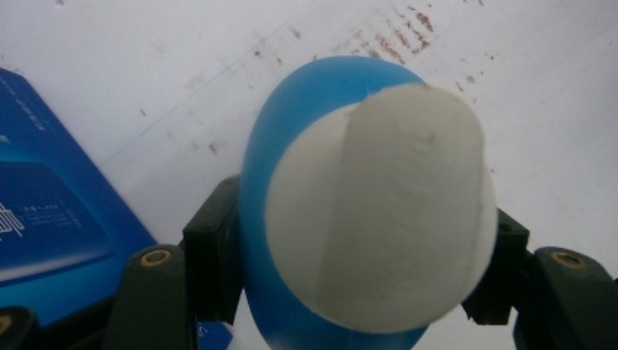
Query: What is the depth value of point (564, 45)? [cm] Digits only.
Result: 23.3
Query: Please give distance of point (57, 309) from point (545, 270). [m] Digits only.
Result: 0.174
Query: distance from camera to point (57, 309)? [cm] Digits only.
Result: 13.3
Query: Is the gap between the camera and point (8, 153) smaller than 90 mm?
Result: No.
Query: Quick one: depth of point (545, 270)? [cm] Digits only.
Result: 6.6
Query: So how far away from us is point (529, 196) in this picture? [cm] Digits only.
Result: 23.4
